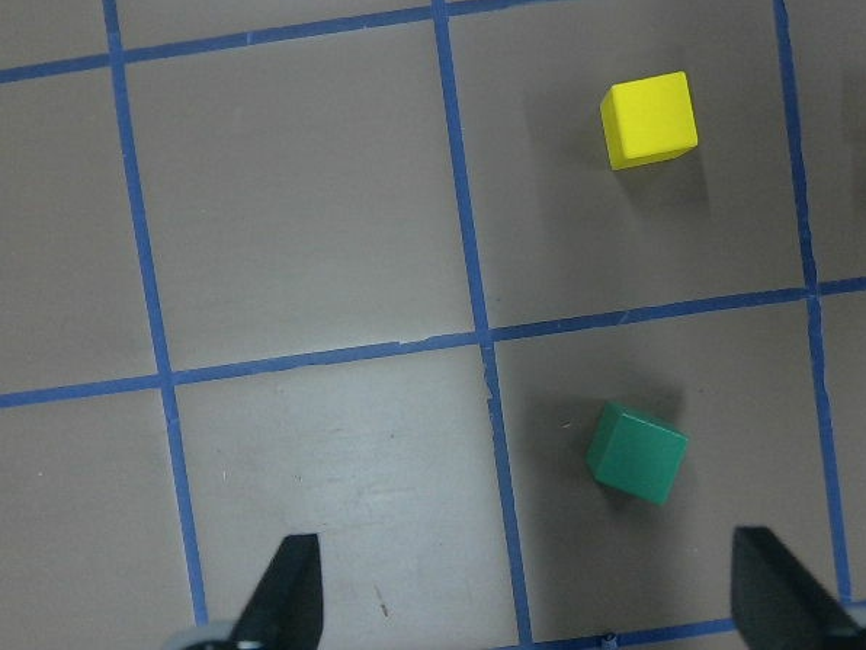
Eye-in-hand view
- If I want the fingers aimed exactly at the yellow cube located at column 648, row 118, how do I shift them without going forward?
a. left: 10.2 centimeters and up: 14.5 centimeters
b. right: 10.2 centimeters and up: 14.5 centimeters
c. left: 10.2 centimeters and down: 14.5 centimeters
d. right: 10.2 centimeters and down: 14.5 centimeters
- b. right: 10.2 centimeters and up: 14.5 centimeters
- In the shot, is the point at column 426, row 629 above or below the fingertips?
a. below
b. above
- a. below
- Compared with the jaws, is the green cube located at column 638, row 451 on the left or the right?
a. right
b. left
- a. right
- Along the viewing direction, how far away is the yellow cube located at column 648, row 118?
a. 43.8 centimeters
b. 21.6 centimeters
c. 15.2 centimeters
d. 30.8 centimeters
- a. 43.8 centimeters
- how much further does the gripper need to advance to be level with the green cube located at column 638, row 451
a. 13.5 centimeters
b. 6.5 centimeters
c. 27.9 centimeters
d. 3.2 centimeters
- c. 27.9 centimeters
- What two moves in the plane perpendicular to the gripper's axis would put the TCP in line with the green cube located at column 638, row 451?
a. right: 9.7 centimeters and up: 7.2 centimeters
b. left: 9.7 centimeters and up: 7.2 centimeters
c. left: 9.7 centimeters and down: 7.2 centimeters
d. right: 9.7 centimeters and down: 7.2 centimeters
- d. right: 9.7 centimeters and down: 7.2 centimeters
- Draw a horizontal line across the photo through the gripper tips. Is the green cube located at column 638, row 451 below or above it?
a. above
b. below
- a. above
